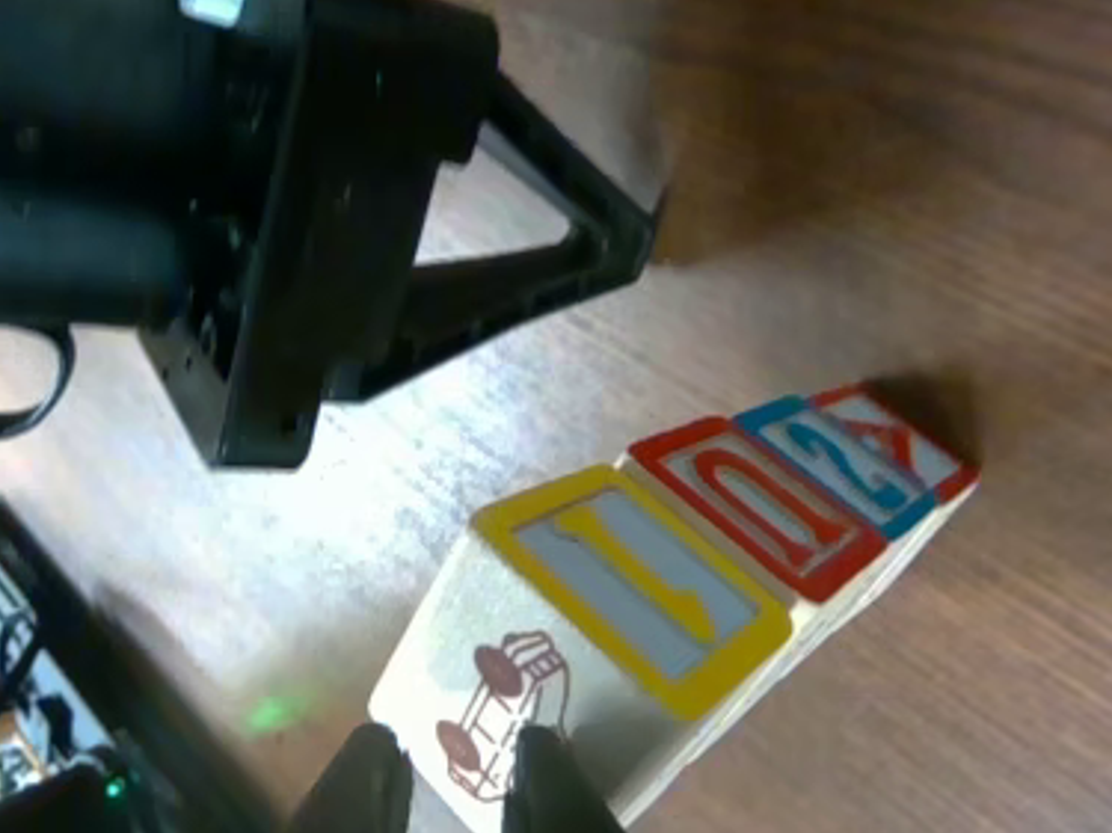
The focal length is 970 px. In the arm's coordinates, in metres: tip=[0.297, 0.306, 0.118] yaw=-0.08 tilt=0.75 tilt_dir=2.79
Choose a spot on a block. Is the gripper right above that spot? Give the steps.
Block: at (870, 484)
Where the gripper would land: (551, 707)
Offset right in the image: about 0.006 m
Offset up in the image: about 0.010 m
Image right, in the arm's axes = (cos(yaw), sin(yaw)) = (cos(-0.08), sin(-0.08)) = (0.997, -0.080)
Image up, in the arm's axes = (-sin(yaw), cos(yaw)) = (0.080, 0.997)
Move = offset right * image right + offset up * image up = 0.006 * (0.997, -0.080) + 0.010 * (0.080, 0.997) = (0.007, 0.009) m
Target = tip + move = (0.297, 0.306) + (0.007, 0.009) = (0.304, 0.315) m
Distance to move = sqrt(0.007^2 + 0.009^2) = 0.011 m
Lined up (within 0.02 m)? 0.011 < 0.02, so yes
